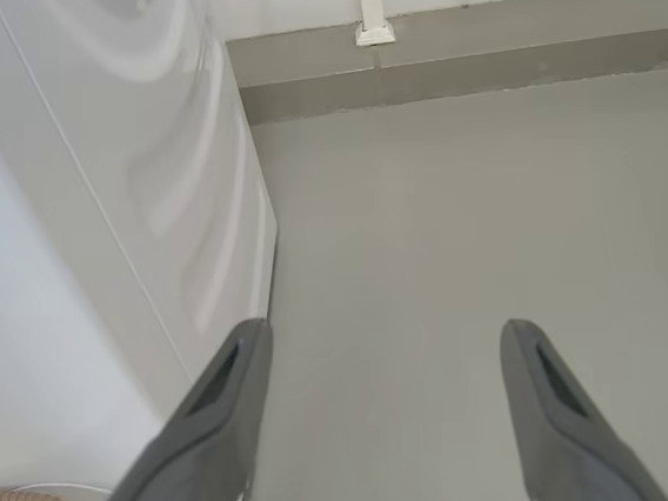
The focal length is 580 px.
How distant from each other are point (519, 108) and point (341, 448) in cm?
73.7

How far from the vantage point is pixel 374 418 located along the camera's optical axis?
579 mm

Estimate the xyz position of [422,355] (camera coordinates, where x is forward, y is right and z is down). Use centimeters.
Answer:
(63.2, 9.8, 11.8)

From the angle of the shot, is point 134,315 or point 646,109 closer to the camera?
point 134,315

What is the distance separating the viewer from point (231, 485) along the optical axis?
86 mm

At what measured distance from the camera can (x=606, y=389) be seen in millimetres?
556

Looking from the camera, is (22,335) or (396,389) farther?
(396,389)

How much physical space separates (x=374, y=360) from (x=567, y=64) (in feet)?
2.468

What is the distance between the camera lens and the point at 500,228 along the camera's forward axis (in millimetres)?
785

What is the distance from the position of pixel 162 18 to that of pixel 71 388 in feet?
0.990

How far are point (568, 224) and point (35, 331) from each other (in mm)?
662

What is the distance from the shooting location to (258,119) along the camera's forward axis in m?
1.147

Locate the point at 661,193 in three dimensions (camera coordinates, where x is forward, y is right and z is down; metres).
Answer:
(0.787, 0.458, -0.080)

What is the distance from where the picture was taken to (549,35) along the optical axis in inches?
43.22

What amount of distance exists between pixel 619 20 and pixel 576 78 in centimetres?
14.1

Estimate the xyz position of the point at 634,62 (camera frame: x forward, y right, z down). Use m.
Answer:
(1.070, 0.562, -0.351)

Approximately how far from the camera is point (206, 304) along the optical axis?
1.595ft

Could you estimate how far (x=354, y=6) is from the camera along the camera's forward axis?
4.123ft

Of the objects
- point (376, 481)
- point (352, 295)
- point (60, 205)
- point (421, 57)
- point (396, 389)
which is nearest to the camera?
point (60, 205)

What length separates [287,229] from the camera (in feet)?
2.837

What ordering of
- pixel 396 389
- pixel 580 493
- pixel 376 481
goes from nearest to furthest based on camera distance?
pixel 580 493 → pixel 376 481 → pixel 396 389

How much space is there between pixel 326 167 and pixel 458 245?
31.1cm

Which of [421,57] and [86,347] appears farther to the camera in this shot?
[421,57]
